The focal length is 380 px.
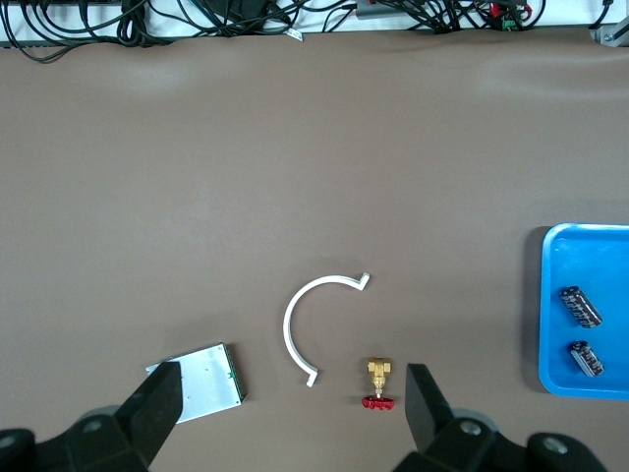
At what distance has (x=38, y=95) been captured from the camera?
25.72 inches

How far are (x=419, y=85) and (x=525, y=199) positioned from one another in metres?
0.254

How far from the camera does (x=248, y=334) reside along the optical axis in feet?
2.057

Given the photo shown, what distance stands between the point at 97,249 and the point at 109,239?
0.026m

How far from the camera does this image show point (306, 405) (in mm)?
619

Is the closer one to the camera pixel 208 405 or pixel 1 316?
pixel 208 405

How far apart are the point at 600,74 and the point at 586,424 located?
0.561 metres

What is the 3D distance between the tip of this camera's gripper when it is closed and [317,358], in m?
0.474

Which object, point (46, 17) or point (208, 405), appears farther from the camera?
point (46, 17)

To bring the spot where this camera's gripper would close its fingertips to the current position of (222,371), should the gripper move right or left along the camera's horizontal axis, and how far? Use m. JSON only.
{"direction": "left", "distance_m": 0.137}

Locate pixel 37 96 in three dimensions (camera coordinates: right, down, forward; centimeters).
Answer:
(-48.4, -24.8, 65.3)

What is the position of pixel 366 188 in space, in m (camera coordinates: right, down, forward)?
(0.079, -0.085, 0.624)

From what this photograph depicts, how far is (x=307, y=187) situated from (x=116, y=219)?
0.328 m

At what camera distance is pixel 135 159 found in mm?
643

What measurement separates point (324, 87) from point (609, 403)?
0.683m

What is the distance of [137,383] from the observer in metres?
0.632

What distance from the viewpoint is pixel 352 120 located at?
2.062 feet

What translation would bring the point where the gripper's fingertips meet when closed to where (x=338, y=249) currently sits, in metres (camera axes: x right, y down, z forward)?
(0.045, -0.047, 0.459)

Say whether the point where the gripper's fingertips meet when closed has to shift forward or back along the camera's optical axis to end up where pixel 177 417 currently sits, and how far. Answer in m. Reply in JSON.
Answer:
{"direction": "back", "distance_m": 0.019}

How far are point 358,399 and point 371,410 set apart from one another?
0.089ft

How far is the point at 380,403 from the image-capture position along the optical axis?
57.9 cm

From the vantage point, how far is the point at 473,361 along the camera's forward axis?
1.996 feet

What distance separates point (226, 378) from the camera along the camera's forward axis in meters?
0.589

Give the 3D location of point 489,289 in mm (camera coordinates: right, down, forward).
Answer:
(277, 79, 610)
